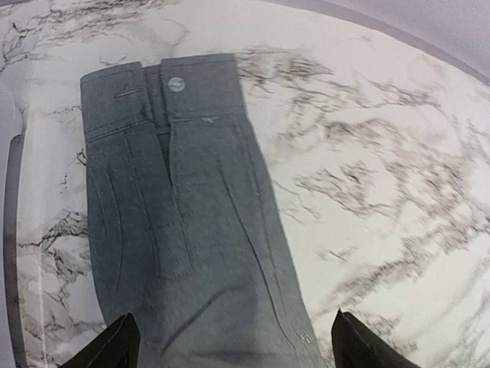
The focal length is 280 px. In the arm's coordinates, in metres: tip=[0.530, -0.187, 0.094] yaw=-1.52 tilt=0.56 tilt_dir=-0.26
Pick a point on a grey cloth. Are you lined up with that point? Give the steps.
Grey cloth: pixel (190, 252)
Where the gripper would land: (212, 282)
Gap right in the image ≈ -0.014 m
Gap up in the image ≈ 0.020 m
Image right, in the arm's axes = (cos(yaw), sin(yaw)) = (cos(-1.52), sin(-1.52)) = (0.051, -0.999)
Image up, in the arm's axes = (-sin(yaw), cos(yaw)) = (0.999, 0.051)
Move = gap right × image right + gap up × image up = -0.014 × (0.051, -0.999) + 0.020 × (0.999, 0.051) = (0.019, 0.015) m
New position = tip + move = (0.530, -0.187) + (0.019, 0.015) = (0.549, -0.172) m
Distance to move = √(0.019² + 0.015²) = 0.024 m
Lined up (within 0.02 m)? 0.024 ≥ 0.02, so no
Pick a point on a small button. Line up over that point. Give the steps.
Small button: pixel (177, 84)
Where the gripper would land: (212, 282)
Gap right in the image ≈ -0.024 m
Gap up in the image ≈ 0.134 m
Image right, in the arm's axes = (cos(yaw), sin(yaw)) = (cos(-1.52), sin(-1.52)) = (0.051, -0.999)
Image up, in the arm's axes = (-sin(yaw), cos(yaw)) = (0.999, 0.051)
Move = gap right × image right + gap up × image up = -0.024 × (0.051, -0.999) + 0.134 × (0.999, 0.051) = (0.133, 0.031) m
New position = tip + move = (0.530, -0.187) + (0.133, 0.031) = (0.663, -0.156) m
Distance to move = √(0.133² + 0.031²) = 0.137 m
Lined up already (within 0.02 m)? 0.137 ≥ 0.02, so no
